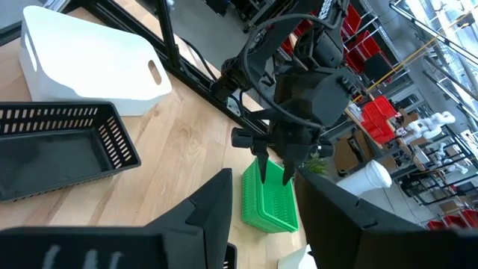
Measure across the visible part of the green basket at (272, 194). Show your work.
Physical span ≈ 15.8 cm
Edges: (270, 161), (270, 232)
Span in pixels = 232 − 161 = 71 px
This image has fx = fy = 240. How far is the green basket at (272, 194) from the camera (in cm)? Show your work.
Distance = focal length × physical span / span in pixels = 240 × 15.8 / 71 = 53.4 cm
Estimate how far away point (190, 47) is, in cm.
71.3
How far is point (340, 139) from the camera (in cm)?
377.1
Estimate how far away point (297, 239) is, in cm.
59.4
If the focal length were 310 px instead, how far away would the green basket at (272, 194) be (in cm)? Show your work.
Distance = focal length × physical span / span in pixels = 310 × 15.8 / 71 = 69.0 cm
